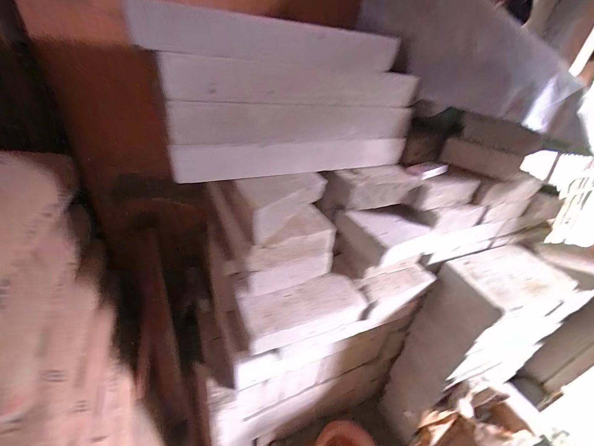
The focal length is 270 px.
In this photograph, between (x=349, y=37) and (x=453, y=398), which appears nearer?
(x=349, y=37)

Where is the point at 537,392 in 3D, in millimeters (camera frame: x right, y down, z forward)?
(1101, 775, 1240)

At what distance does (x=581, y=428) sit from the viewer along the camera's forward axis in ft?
4.345

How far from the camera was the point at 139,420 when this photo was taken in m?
0.800

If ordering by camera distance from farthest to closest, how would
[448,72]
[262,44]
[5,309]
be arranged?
[448,72] → [262,44] → [5,309]

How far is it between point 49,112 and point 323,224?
0.788m

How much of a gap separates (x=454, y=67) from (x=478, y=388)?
3.211ft

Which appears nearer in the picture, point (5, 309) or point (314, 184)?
point (5, 309)

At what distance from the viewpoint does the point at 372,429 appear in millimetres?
1198

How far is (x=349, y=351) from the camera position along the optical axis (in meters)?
0.950

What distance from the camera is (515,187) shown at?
0.777 m

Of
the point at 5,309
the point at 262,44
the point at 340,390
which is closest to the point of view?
the point at 5,309

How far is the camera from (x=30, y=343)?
0.418 metres

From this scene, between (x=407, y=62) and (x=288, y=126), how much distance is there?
341 mm

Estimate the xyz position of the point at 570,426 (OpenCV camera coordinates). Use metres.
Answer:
(1.337, 0.996, 1.324)

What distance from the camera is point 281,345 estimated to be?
2.096 ft

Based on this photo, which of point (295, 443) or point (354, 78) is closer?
point (354, 78)

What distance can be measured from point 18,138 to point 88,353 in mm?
625

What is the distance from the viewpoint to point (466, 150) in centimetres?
78.0

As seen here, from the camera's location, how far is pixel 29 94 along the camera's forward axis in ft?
2.208

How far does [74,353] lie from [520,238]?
4.262 feet

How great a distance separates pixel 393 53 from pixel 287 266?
565 millimetres

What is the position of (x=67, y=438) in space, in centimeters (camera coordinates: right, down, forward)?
(-41.3, 38.8, 48.7)
